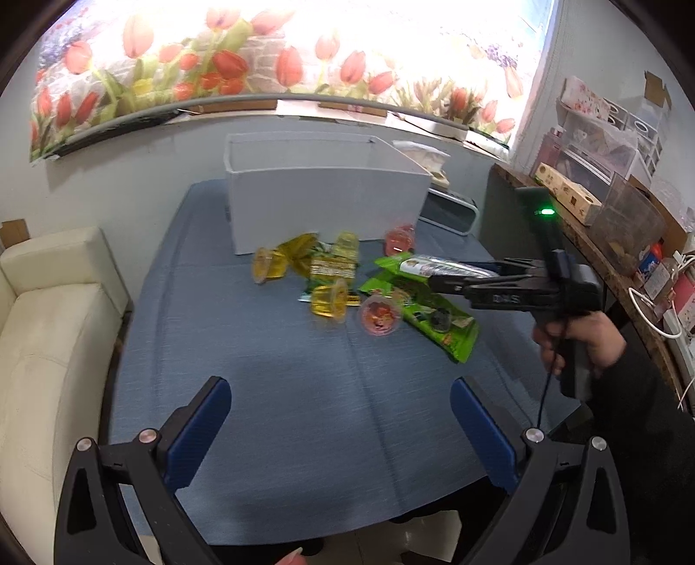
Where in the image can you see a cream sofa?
[44,326]

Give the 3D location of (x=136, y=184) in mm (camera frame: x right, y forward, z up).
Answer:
(-547, 499, 305)

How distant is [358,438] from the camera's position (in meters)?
0.209

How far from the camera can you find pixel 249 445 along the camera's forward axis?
0.188 metres

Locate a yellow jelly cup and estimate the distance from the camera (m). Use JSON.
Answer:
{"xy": [330, 300], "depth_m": 0.286}

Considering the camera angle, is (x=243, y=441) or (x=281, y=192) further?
(x=281, y=192)

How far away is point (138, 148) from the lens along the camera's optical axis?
17.12 inches

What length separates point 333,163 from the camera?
0.489 m

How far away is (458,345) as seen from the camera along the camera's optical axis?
28.2 centimetres

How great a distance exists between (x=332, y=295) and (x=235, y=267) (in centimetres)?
13.6

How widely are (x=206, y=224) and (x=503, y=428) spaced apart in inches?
17.30

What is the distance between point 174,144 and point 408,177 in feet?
1.807

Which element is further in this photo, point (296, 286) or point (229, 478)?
point (296, 286)

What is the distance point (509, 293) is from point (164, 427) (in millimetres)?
235

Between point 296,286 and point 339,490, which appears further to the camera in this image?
point 296,286

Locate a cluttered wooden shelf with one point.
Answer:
[627, 285]

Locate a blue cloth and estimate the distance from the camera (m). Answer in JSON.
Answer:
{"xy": [282, 391], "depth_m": 0.227}

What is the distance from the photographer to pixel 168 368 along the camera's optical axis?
0.214 metres

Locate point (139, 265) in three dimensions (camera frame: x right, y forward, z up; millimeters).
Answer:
(-666, 685, 114)

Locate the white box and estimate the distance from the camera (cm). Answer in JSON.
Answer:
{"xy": [326, 209], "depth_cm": 33.9}

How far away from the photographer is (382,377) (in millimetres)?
255

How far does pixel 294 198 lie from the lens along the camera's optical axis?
0.308m
